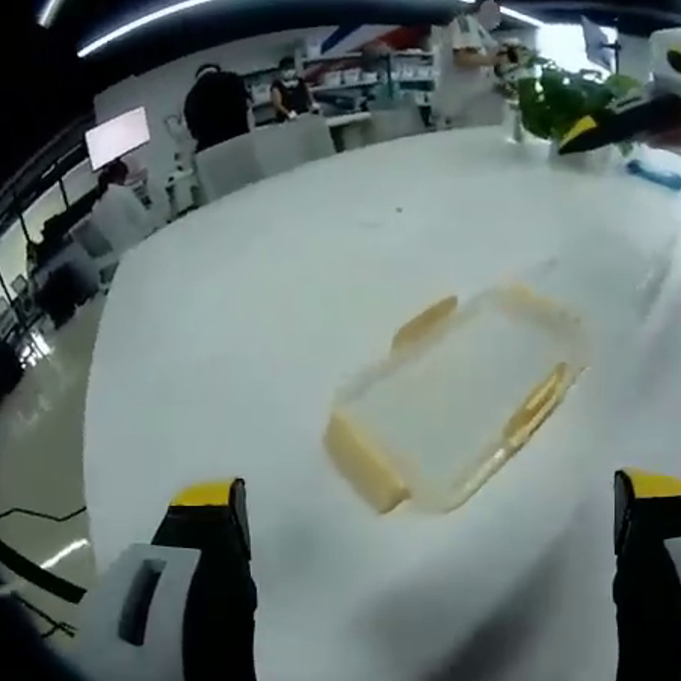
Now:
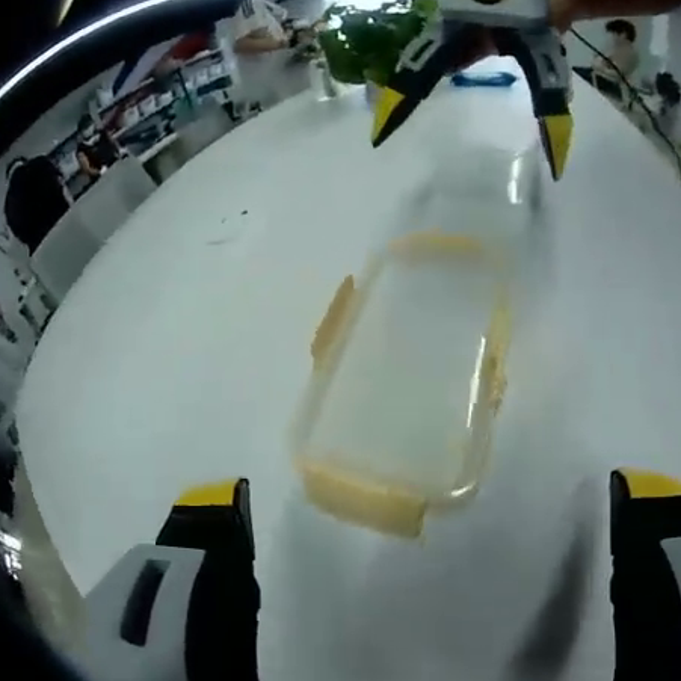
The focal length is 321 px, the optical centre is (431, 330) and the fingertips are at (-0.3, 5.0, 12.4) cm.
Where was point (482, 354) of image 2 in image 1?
[523, 403]
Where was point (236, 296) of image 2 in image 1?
[360, 272]
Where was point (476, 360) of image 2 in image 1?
[517, 405]
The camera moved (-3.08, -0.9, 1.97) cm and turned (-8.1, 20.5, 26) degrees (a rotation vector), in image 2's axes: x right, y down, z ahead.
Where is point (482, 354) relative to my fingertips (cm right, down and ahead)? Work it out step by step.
Same point in image 1: (523, 403)
Lens distortion: too large to triangulate
Depth by eye ≈ 18.8 cm
Right of the camera = (x − centre x) × depth ÷ focal length = (482 − 431) × 18.8 ÷ 321 = 3.0 cm
Down from the camera = (y − centre y) × depth ÷ focal length = (354 − 330) × 18.8 ÷ 321 = 1.4 cm
From the fingertips = (right, down, depth) − fingertips = (3.0, 1.4, 18.8) − (-0.3, 5.0, 12.4) = (3.3, -3.6, 6.4) cm
Between the fingers? no
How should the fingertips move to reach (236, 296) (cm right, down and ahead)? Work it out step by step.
Same point in image 1: (360, 272)
Lens distortion: too large to triangulate
Depth by eye ≈ 24.1 cm
Right of the camera ≈ -17.0 cm
Down from the camera ≈ -2.9 cm
From the fingertips = (right, down, depth) − fingertips = (-17.0, -2.9, 24.1) − (-0.3, 5.0, 12.4) = (-16.7, -7.9, 11.7) cm
Between the fingers? no
